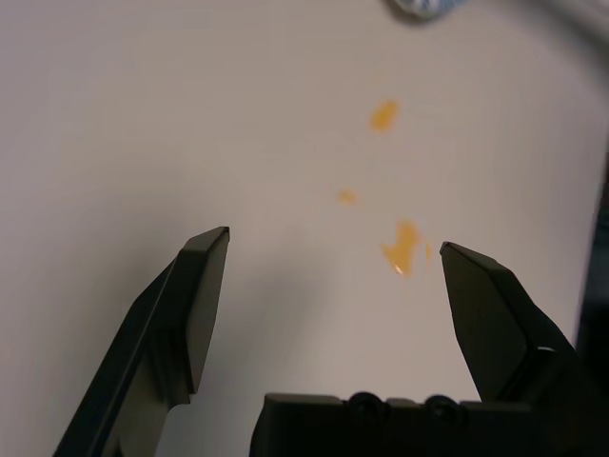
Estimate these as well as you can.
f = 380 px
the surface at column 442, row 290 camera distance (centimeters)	27
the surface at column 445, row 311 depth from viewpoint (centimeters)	26
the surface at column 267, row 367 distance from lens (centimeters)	23
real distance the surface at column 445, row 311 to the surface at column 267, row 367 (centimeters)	13
